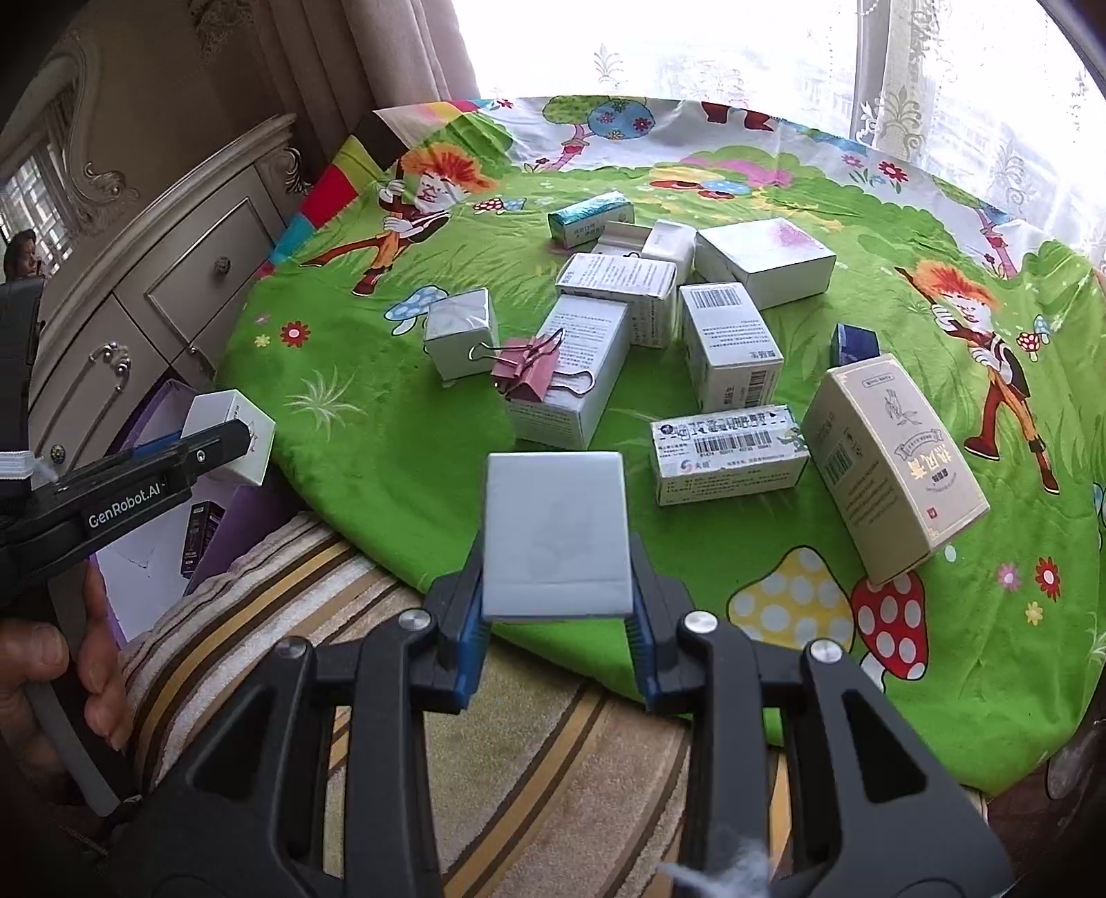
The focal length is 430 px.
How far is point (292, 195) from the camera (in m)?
0.493
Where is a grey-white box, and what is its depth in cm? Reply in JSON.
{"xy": [557, 536], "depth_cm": 9.4}
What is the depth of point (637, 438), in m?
0.221
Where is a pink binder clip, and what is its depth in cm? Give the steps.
Location: (529, 370)
Endpoints: (532, 340), (544, 397)
Size in pixels = √((544 − 532)² + (397 − 340)²) = 58 px
True size ≈ 2.8 cm
Distance = focal length × true size ÷ size in pixels = 430 × 2.8 ÷ 58 = 20.8 cm
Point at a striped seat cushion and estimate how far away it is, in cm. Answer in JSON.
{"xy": [554, 747], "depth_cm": 12.4}
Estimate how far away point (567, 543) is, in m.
0.094
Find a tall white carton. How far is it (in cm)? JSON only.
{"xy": [574, 362], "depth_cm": 21.0}
